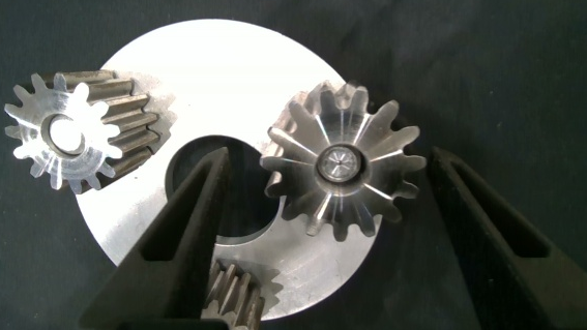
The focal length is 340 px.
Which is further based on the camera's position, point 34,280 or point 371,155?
point 34,280

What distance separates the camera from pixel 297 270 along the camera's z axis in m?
0.152

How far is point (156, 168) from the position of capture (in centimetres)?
14.2

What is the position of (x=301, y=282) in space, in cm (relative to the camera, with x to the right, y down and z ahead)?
(0.4, 5.4, 15.4)

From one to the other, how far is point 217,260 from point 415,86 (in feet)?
0.372

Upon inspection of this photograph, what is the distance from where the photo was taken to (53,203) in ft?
0.540

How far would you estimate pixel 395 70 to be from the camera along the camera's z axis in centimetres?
13.0

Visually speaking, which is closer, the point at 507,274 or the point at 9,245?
the point at 507,274

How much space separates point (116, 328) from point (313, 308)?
12.0 cm

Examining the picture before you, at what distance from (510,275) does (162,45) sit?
5.19 inches

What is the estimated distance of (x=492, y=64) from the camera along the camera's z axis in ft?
0.413

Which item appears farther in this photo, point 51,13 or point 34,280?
point 34,280

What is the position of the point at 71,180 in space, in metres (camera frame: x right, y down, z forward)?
(-0.077, 0.005, 0.118)

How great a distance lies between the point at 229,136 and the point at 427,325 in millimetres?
133

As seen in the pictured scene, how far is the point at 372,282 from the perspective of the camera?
15.9 cm

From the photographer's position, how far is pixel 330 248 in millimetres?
147

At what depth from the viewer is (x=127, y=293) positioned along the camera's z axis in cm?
6.8

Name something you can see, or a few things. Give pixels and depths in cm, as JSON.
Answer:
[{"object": "larger gear", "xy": [339, 174], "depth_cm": 10.8}]
